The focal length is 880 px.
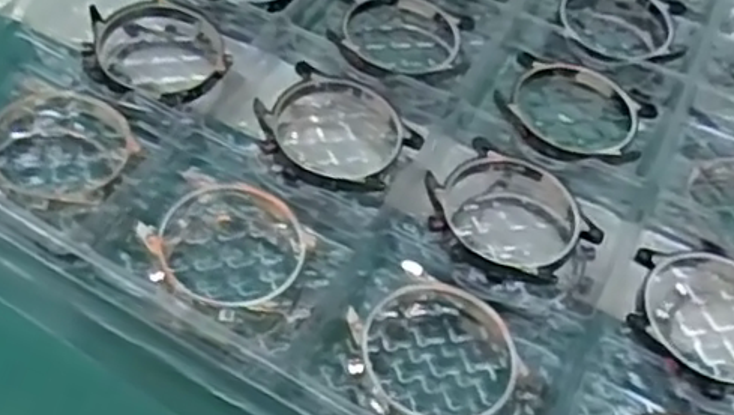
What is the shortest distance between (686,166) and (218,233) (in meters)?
0.17

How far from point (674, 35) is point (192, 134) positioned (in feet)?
0.67

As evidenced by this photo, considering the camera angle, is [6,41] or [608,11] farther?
[608,11]

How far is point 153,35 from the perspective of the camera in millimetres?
336

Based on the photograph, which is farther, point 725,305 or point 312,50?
point 312,50

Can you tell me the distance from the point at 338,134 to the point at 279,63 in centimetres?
4.1

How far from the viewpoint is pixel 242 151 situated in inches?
11.90

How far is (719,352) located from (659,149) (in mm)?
78

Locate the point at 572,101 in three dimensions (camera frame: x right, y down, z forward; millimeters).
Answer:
(79, -41, 344)

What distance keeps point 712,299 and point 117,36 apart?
229 mm

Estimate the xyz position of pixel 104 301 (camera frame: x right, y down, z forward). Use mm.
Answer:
(-78, 28, 258)

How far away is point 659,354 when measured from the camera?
0.27m

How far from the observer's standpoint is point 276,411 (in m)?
0.25

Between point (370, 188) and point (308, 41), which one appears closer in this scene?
point (370, 188)

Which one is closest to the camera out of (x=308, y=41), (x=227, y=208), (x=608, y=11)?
(x=227, y=208)

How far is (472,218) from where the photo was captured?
297 mm

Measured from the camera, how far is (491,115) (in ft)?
1.06

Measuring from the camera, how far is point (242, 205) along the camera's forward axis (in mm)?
286

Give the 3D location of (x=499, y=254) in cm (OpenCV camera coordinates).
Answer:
(4.3, 1.5, 29.0)

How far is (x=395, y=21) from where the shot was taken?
1.165ft

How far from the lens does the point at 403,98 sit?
0.32m

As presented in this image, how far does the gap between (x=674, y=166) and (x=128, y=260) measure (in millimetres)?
194

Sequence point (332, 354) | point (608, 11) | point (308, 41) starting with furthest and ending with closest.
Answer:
point (608, 11) → point (308, 41) → point (332, 354)
